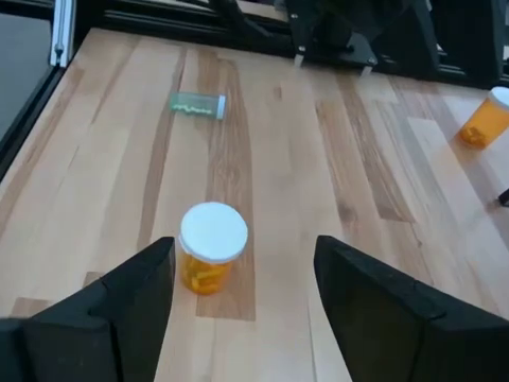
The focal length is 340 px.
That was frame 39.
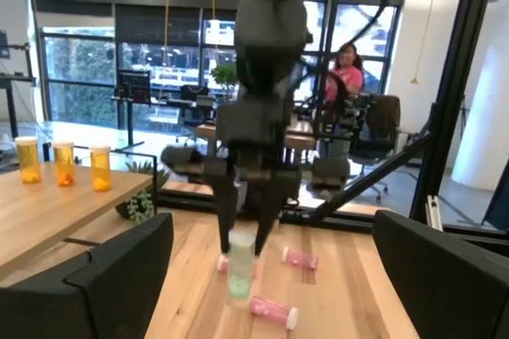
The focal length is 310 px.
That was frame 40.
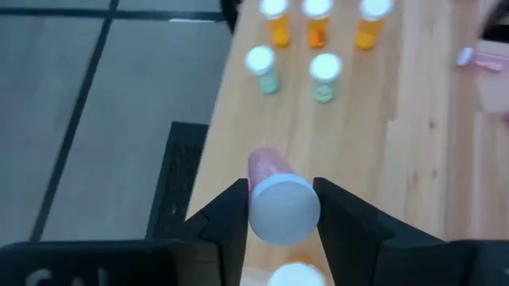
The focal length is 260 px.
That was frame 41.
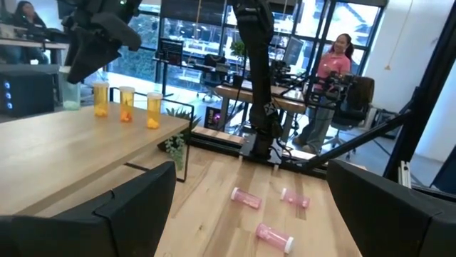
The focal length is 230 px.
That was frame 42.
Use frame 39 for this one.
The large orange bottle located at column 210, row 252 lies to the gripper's left.
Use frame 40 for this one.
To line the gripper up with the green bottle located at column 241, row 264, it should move 1 cm left and 12 cm down.
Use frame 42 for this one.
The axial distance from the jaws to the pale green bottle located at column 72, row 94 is 25 cm.
